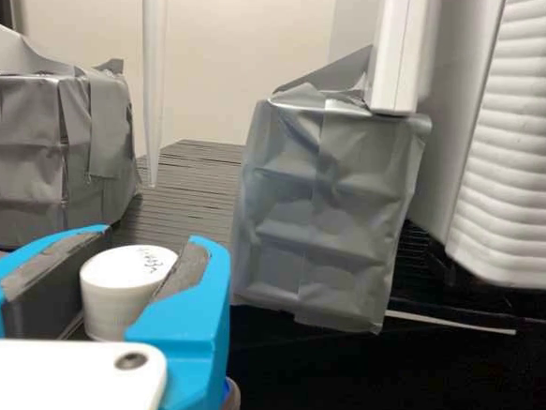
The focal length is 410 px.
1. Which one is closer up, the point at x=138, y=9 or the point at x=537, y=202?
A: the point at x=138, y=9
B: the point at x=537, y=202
B: the point at x=537, y=202
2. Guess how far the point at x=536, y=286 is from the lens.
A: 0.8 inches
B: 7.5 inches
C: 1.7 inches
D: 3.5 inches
B: 7.5 inches
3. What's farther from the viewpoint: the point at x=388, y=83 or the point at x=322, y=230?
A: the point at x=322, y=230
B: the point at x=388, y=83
A: the point at x=322, y=230
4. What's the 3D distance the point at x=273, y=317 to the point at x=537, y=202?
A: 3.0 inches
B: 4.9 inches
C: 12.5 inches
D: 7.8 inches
D: 7.8 inches
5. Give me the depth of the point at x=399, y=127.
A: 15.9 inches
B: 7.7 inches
B: 7.7 inches
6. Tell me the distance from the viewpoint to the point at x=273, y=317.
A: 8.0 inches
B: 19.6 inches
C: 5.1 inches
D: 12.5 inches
D: 12.5 inches
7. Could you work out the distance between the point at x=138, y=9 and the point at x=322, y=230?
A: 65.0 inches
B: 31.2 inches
B: 31.2 inches
